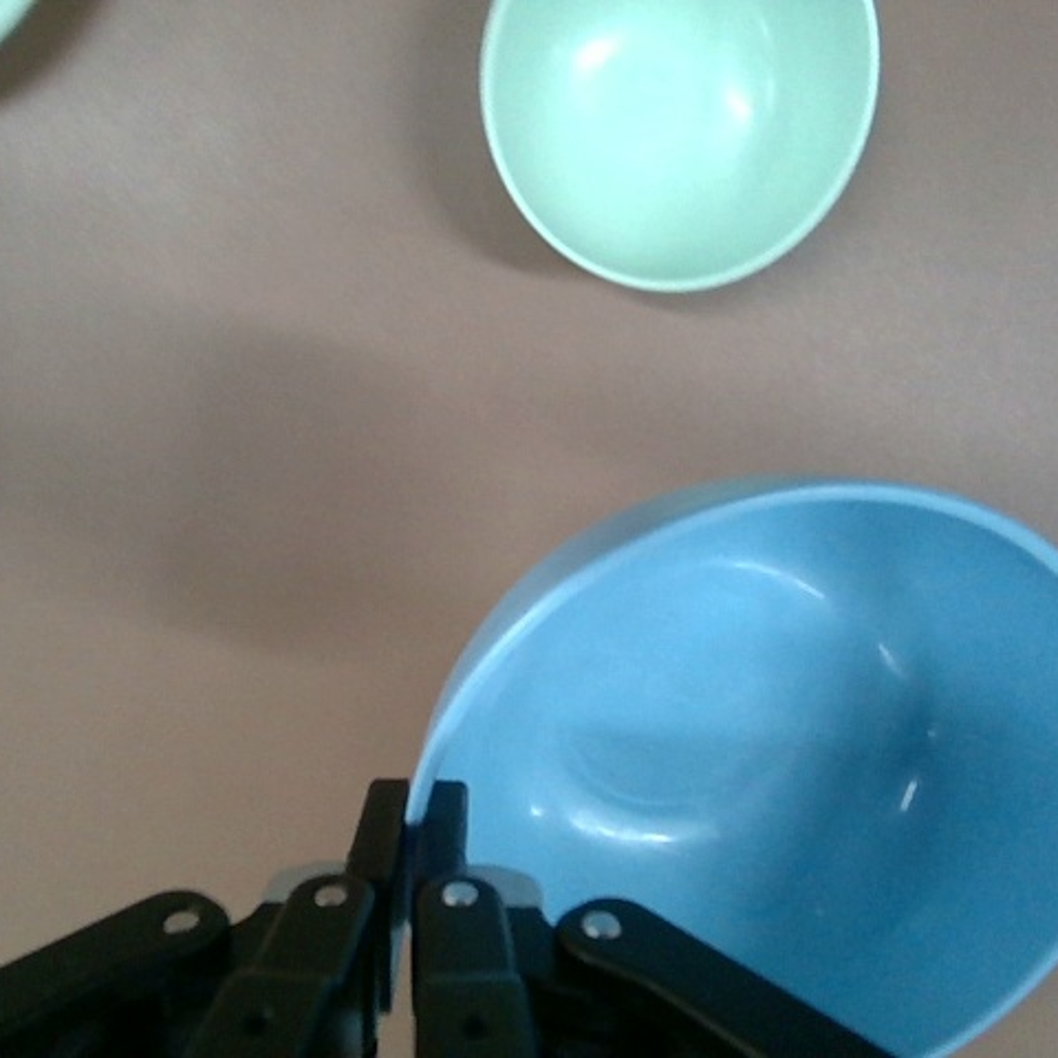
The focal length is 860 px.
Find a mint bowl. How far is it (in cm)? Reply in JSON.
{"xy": [677, 133], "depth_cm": 33.1}
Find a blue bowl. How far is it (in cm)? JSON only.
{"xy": [794, 748], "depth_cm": 19.1}
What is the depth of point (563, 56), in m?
0.32
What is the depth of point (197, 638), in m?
0.40
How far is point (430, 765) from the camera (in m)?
0.14
